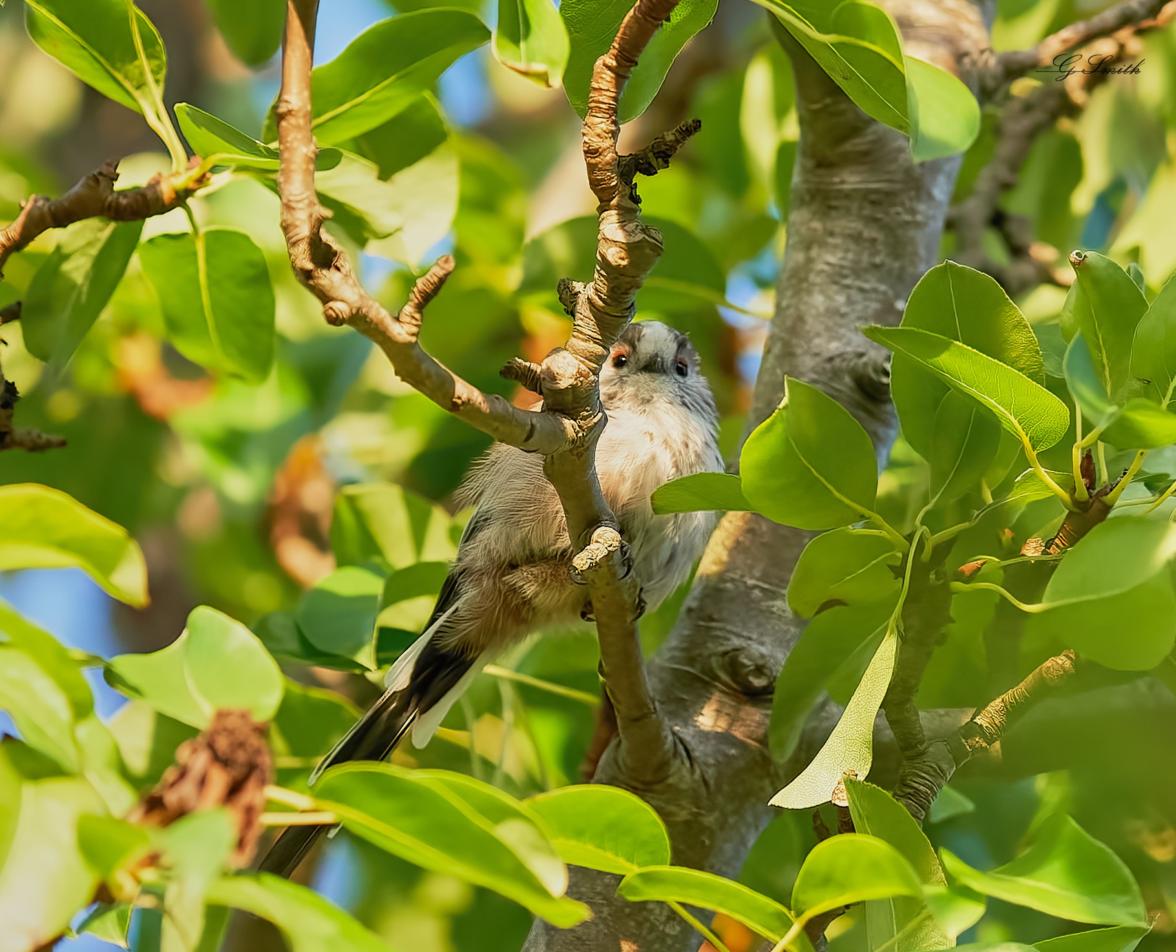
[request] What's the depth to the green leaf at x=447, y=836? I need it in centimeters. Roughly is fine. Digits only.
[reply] 29
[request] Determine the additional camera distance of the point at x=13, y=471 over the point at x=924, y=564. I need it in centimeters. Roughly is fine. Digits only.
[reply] 13
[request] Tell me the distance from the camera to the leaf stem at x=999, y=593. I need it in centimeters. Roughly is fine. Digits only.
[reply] 36
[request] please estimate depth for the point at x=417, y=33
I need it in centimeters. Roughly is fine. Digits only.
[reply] 38
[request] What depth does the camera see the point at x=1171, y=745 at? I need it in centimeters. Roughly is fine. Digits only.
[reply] 38
